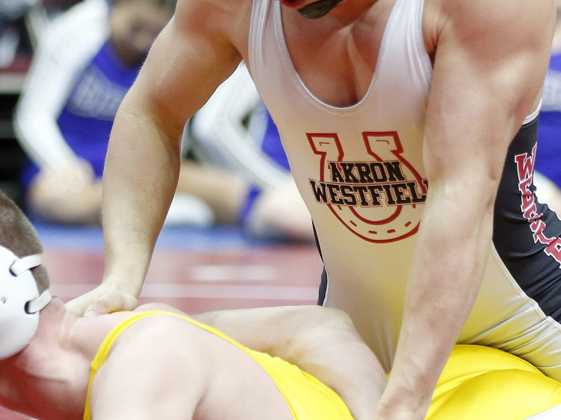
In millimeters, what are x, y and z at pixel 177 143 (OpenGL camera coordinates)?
(-198, 129, -6188)

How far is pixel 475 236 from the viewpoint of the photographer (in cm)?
505

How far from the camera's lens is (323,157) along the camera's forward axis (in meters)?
5.59

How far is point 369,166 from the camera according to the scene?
550cm

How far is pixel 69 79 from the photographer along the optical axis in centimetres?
1687

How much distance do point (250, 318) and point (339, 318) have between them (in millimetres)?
159

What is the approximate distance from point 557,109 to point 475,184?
10339 mm

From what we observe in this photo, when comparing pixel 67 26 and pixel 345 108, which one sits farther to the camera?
pixel 67 26

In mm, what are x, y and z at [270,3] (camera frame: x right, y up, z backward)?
(-18, 356, -5511)

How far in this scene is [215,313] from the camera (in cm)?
583

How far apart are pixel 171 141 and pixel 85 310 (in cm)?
88

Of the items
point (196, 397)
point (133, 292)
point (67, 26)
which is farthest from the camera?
point (67, 26)

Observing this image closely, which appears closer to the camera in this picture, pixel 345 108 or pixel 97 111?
pixel 345 108

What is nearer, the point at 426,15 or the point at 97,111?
the point at 426,15

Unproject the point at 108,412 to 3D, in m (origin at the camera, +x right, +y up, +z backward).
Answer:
(-0.24, -0.29, -4.52)

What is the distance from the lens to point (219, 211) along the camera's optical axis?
17.5 meters

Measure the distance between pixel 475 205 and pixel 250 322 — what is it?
76cm

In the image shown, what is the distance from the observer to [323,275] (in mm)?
6297

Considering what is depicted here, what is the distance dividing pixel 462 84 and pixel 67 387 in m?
0.80

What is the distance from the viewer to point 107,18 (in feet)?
55.4

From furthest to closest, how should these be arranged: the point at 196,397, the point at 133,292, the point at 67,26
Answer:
the point at 67,26 > the point at 133,292 > the point at 196,397

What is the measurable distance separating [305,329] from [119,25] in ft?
33.6

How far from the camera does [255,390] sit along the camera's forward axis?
195 inches
